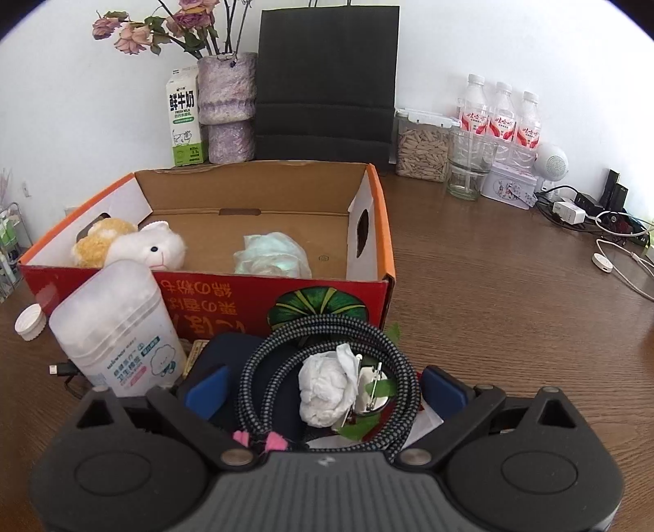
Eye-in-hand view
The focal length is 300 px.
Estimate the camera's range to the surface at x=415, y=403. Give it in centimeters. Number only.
12.2

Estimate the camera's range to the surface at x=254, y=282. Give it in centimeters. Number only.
16.2

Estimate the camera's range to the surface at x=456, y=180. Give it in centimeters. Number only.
46.8

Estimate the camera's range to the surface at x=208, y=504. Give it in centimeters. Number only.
4.0

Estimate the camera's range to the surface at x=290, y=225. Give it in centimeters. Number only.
35.6

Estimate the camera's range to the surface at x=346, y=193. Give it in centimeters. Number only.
36.0

